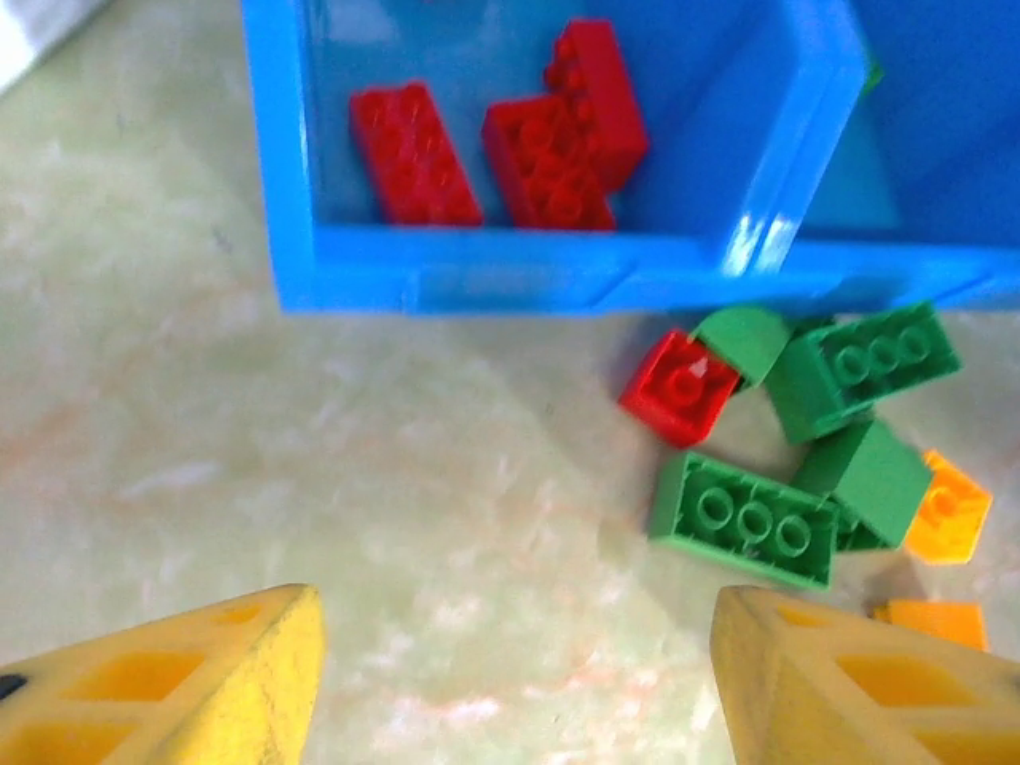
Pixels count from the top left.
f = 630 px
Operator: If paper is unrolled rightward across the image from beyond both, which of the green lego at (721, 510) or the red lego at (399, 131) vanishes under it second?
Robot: The green lego
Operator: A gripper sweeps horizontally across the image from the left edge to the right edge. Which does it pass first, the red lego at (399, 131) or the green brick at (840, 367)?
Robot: The red lego
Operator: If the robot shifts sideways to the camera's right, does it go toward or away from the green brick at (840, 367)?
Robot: Toward
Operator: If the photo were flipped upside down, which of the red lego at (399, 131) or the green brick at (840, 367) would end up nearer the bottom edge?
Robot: The red lego
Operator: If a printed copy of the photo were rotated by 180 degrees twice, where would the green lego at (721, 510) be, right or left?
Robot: Right
